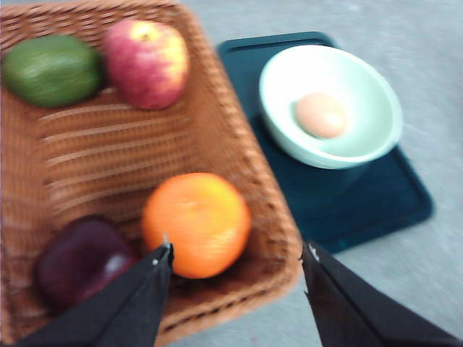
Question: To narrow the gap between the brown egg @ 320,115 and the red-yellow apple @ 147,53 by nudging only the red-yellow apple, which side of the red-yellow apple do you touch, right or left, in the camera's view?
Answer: Left.

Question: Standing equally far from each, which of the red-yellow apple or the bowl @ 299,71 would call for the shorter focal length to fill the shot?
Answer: The bowl.

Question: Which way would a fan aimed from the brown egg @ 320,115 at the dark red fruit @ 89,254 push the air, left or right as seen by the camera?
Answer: Left.

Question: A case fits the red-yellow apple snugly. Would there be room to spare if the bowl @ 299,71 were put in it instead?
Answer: No.

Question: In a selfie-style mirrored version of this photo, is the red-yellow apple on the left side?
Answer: No.

